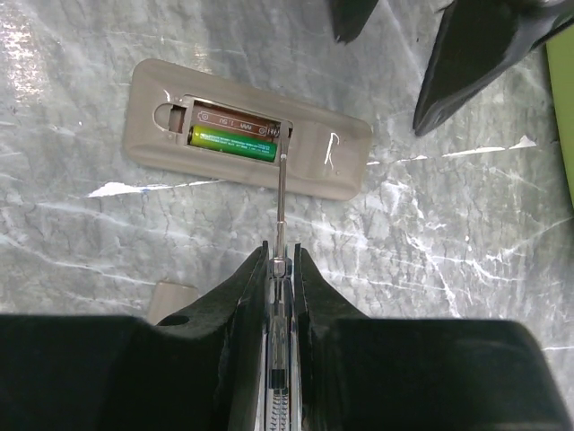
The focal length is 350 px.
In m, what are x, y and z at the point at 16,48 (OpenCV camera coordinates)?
(-0.120, -0.071, 0.152)

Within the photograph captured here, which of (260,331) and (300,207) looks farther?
(300,207)

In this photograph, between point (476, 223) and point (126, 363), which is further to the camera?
point (476, 223)

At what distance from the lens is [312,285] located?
103mm

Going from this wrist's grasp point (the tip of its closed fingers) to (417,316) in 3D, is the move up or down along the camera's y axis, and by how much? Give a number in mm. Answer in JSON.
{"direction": "down", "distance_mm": 63}

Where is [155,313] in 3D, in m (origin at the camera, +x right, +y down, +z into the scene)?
(-0.078, 0.056, 0.197)

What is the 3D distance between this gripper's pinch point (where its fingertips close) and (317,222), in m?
0.08

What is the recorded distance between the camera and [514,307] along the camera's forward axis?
0.33 meters

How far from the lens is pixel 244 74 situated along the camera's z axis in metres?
0.19

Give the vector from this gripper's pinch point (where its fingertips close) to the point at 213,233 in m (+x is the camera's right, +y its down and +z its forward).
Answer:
(-0.041, -0.007, 0.053)

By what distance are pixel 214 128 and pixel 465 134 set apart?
0.19 meters

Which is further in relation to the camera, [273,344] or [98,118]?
[98,118]

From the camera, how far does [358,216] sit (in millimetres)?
238

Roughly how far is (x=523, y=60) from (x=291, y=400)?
11.35 inches

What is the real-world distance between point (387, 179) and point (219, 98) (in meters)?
0.12

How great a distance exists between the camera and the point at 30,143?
160 mm

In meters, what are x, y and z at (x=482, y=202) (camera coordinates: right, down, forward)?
(0.151, -0.009, 0.280)

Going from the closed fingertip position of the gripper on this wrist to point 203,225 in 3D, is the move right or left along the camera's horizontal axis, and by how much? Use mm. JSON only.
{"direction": "left", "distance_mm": 46}

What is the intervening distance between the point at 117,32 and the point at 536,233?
35.3 cm

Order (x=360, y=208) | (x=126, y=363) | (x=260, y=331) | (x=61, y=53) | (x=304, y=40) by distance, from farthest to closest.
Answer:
(x=360, y=208), (x=304, y=40), (x=61, y=53), (x=260, y=331), (x=126, y=363)

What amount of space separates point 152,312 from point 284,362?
0.11 meters

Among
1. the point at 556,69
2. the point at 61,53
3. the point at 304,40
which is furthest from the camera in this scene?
the point at 556,69

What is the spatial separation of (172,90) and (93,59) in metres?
0.04

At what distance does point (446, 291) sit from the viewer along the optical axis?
28.7 centimetres

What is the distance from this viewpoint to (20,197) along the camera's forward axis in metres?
0.16

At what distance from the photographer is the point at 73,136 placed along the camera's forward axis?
0.17 m

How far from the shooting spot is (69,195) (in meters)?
0.17
